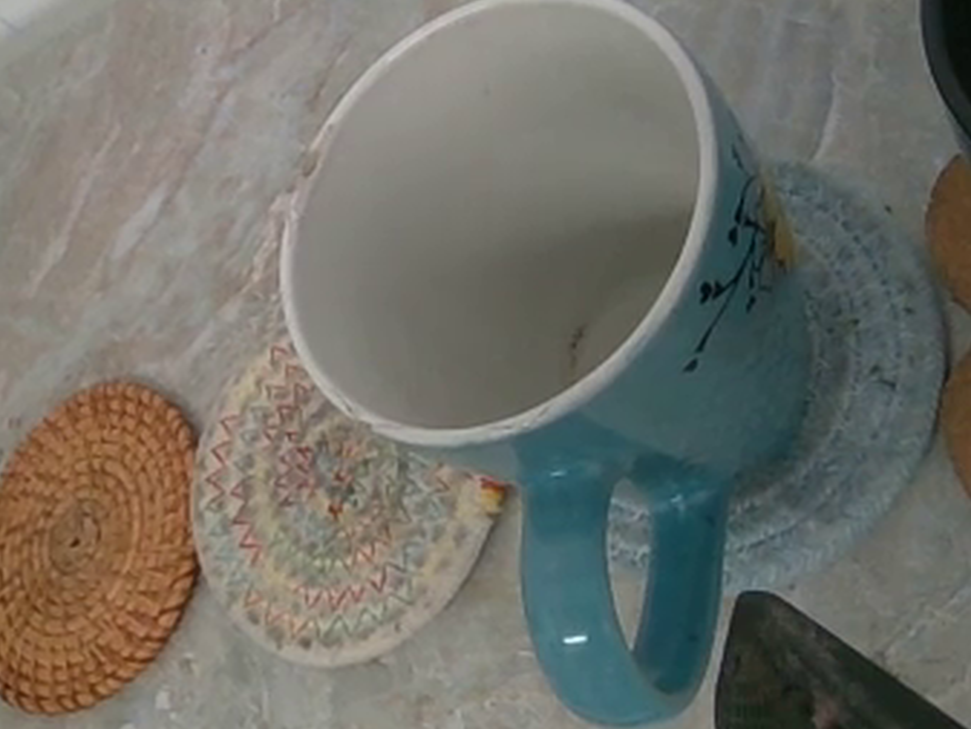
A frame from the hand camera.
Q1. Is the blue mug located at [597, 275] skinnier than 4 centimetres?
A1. no

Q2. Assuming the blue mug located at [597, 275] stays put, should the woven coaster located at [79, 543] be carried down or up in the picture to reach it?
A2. up

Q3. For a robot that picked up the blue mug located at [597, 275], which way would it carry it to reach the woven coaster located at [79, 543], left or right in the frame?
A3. left

